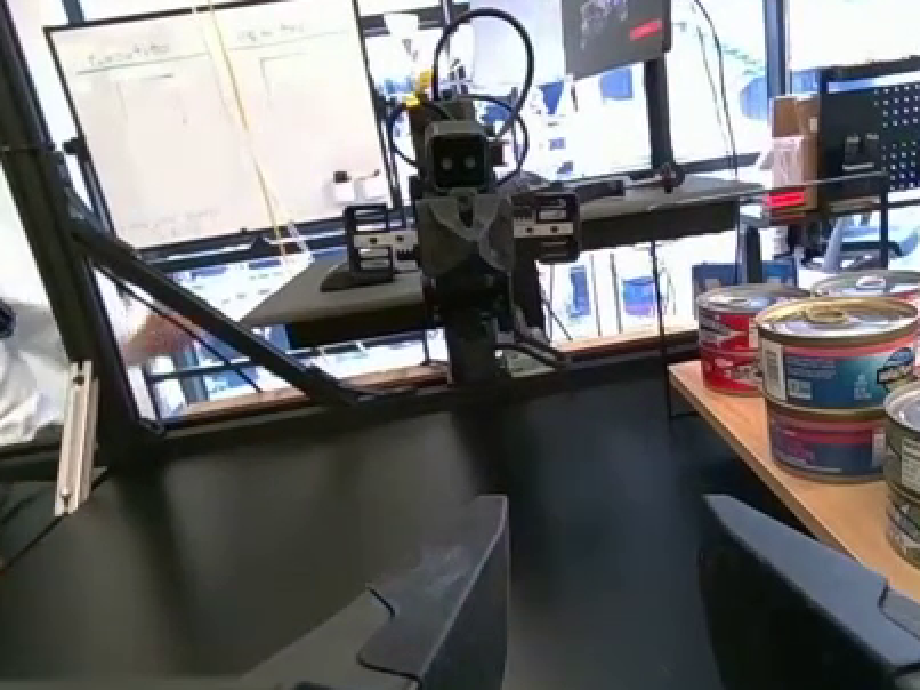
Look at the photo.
distance from camera to the can at x=836, y=343? Tell me briefly.
Answer:
Seen from the camera, the can at x=836, y=343 lies at a depth of 14.8 in.
Am I right that the can at x=836, y=343 is wider than 4 in? (yes/no)
Answer:
no
